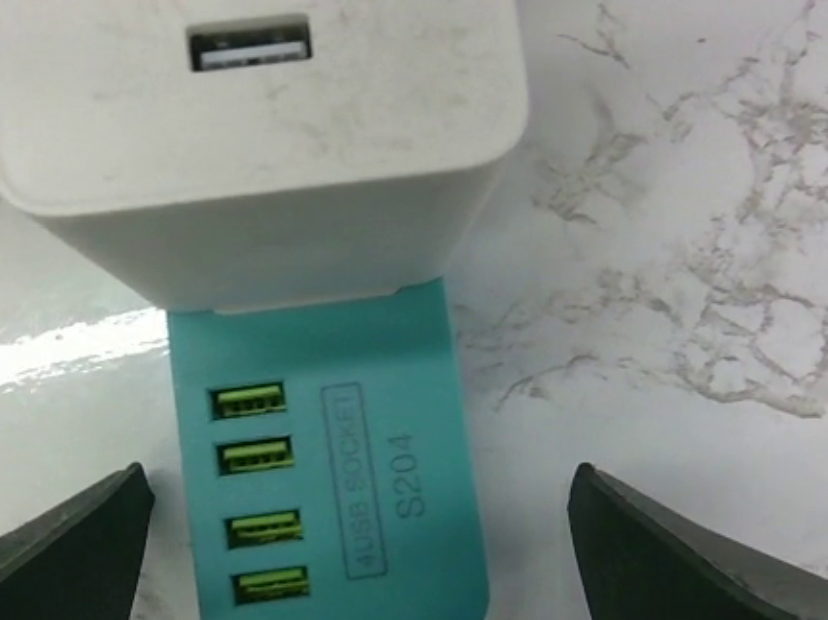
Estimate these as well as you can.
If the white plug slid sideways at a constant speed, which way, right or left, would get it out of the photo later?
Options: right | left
right
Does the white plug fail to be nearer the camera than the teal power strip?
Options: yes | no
no
